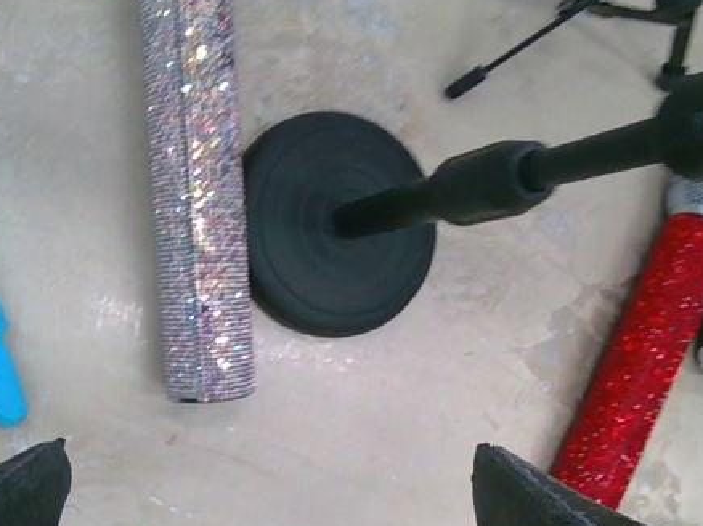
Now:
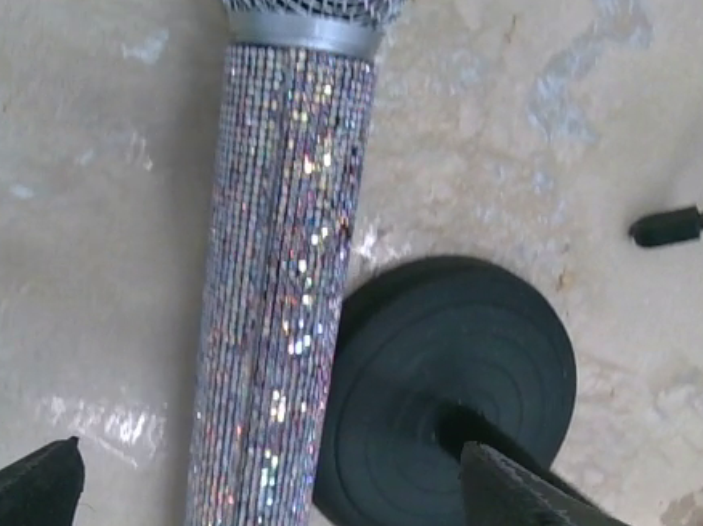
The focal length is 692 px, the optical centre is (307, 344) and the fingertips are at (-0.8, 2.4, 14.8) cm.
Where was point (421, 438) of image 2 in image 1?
[322, 230]
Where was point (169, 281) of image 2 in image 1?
[123, 135]
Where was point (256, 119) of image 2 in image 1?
out of view
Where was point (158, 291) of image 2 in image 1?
[117, 142]
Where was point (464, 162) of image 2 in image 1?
[312, 50]
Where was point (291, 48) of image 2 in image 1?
out of view
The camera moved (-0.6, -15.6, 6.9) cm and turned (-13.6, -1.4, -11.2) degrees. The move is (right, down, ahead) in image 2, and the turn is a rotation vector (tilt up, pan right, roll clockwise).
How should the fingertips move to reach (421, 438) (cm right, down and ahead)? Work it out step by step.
Match in image 1: (322, 230)
Lens distortion: small
With the camera's turn undone = (322, 230) rotated by (13.6, 1.4, 11.2) degrees = (381, 59)
Disparity in y = 59 - 438 = -379 px
Pixels from centre = 59 - 344 = -285 px
Depth = (focal length · move down - pixels from centre · move ahead) / disparity = (692 · (-15.6) - (-285) · 6.9) / (-379) = (-10795.2 - (-1966.5)) / (-379) = -8828.7 / (-379) = 23.3 cm
Right of the camera = (x - centre x) · depth / focal length = (421 - 307) · 23.3 / 692 = 3.8 cm
Down from the camera = (y - centre y) · depth / focal length = (438 - 344) · 23.3 / 692 = 3.2 cm
From the fingertips = (right, down, depth) - fingertips = (3.8, 3.2, 23.3) - (-0.8, 2.4, 14.8) = (4.6, 0.8, 8.5) cm
Is that point where the fingertips would close? no
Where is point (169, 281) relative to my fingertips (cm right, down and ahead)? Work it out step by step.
Match in image 1: (123, 135)
Lens distortion: small
With the camera's turn undone = (123, 135) rotated by (13.6, 1.4, 11.2) degrees = (187, -95)
Disparity in y = -95 - 281 = -376 px
Pixels from centre = -95 - 344 = -439 px
Depth = (focal length · move down - pixels from centre · move ahead) / disparity = (692 · (-15.6) - (-439) · 6.9) / (-376) = (-10795.2 - (-3029.1)) / (-376) = -7766.1 / (-376) = 20.7 cm
Right of the camera = (x - centre x) · depth / focal length = (169 - 307) · 20.7 / 692 = -4.1 cm
Down from the camera = (y - centre y) · depth / focal length = (281 - 344) · 20.7 / 692 = -1.9 cm
From the fingertips = (right, down, depth) - fingertips = (-4.1, -1.9, 20.7) - (-0.8, 2.4, 14.8) = (-3.3, -4.3, 5.9) cm
Is that point where the fingertips would close? no
